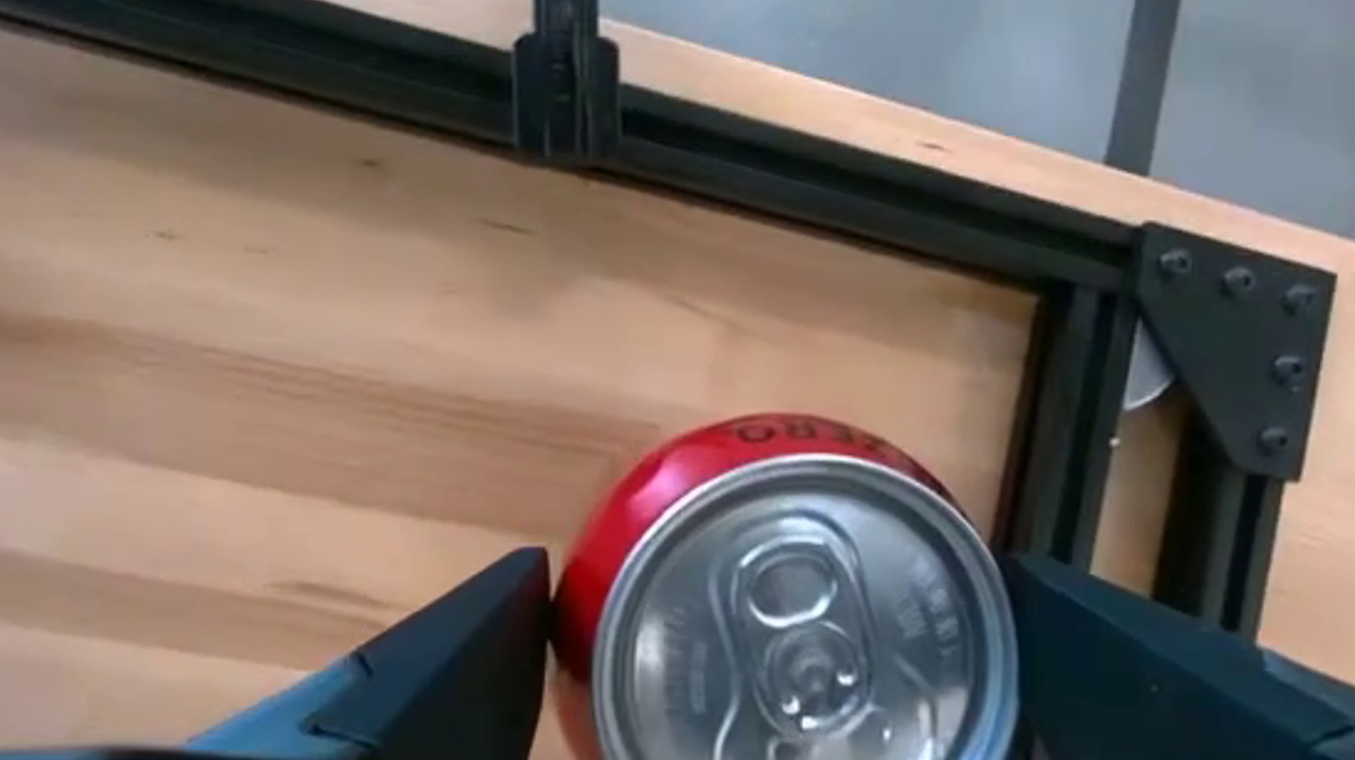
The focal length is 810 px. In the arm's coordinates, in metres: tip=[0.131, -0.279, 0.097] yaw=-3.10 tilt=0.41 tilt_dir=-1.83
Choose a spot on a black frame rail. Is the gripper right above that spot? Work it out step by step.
Black frame rail: pixel (1076, 469)
Going straight down, the gripper lands at: (796, 583)
Gap right in the picture ≈ 0.103 m
Gap up in the picture ≈ 0.016 m
Picture right, in the arm's axes = (cos(yaw), sin(yaw)) = (cos(-3.10), sin(-3.10)) = (-0.999, -0.042)
Picture up, in the arm's axes = (-sin(yaw), cos(yaw)) = (0.042, -0.999)
Move = gap right * picture right + gap up * picture up = 0.103 * (-0.999, -0.042) + 0.016 * (0.042, -0.999) = (-0.102, -0.020) m
Goal = tip + move = (0.131, -0.279) + (-0.102, -0.020) = (0.029, -0.299) m
Length of the move = sqrt((-0.102)^2 + (-0.020)^2) = 0.104 m
Lined up (within 0.02 m)? 0.104 >= 0.02, so no
